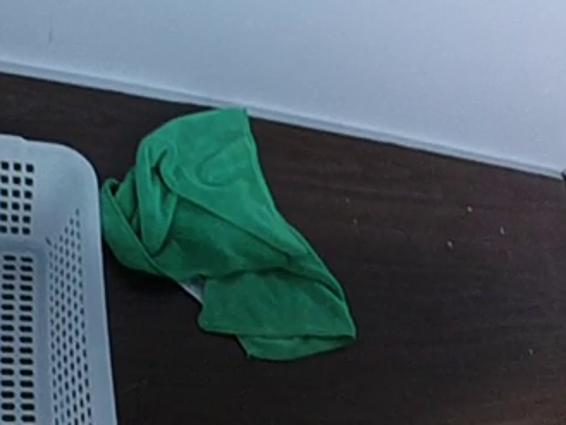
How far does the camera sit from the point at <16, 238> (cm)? It's roughly 47.8 centimeters from the lens.
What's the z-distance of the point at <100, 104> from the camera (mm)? I'd say 626 millimeters.
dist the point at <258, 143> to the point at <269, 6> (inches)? Just about 6.4 inches.
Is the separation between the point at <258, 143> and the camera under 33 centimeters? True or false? false
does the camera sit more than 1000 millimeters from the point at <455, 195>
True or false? false
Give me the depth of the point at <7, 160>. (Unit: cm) About 42.5 centimeters from the camera.
